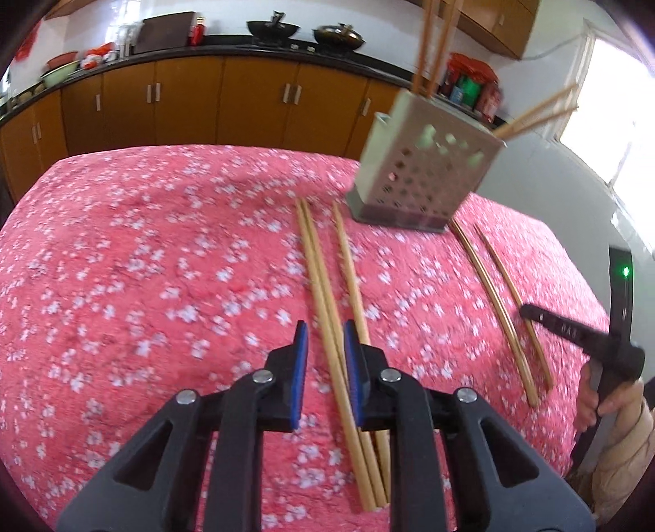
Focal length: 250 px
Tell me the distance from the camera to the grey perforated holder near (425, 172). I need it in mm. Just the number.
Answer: 219
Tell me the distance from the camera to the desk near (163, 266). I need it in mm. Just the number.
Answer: 160
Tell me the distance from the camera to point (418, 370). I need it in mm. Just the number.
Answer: 160
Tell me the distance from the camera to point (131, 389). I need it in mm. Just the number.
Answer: 100
